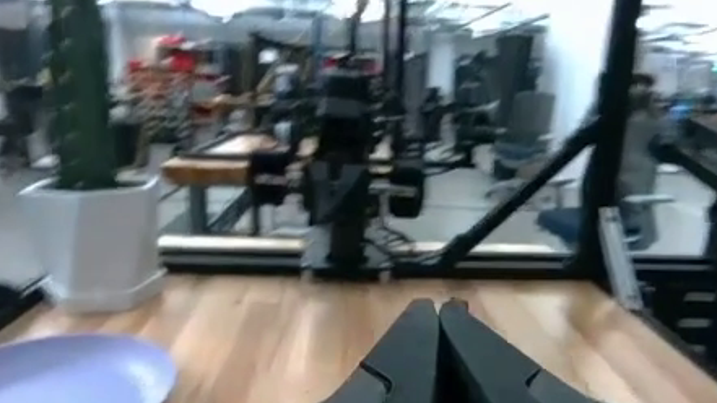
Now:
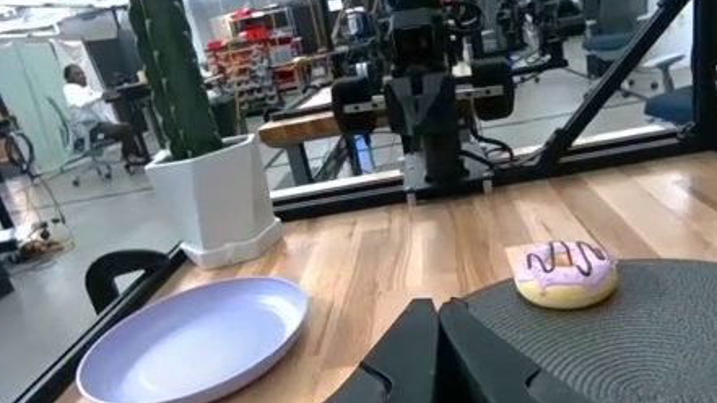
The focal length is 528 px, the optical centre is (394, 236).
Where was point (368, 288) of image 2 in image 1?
[245, 366]
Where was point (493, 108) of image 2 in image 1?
[404, 207]
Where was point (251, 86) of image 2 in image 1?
[163, 114]
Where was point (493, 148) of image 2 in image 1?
[395, 238]
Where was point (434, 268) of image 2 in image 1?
[319, 355]
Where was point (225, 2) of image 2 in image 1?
[156, 25]
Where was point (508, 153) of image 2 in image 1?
[408, 246]
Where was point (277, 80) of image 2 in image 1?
[192, 114]
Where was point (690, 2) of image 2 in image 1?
[588, 147]
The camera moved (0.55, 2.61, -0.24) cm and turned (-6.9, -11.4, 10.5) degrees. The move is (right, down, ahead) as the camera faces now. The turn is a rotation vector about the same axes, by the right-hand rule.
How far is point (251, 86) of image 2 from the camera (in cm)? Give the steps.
Match in image 1: (163, 114)
Lens distortion: small
With the camera's turn undone = (163, 114) rotated by (6.9, 11.4, -10.5) degrees = (251, 90)
Shift in y = 90 - 86 = 4 px, too small to triangulate
Depth by eye: about 387.2 cm
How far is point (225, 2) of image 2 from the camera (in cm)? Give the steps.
Match in image 1: (156, 25)
Lens distortion: small
With the camera's turn undone = (156, 25) rotated by (6.9, 11.4, -10.5) degrees = (226, 4)
Shift in y = 4 - 2 = 2 px, too small to triangulate
Depth by eye: about 384.7 cm
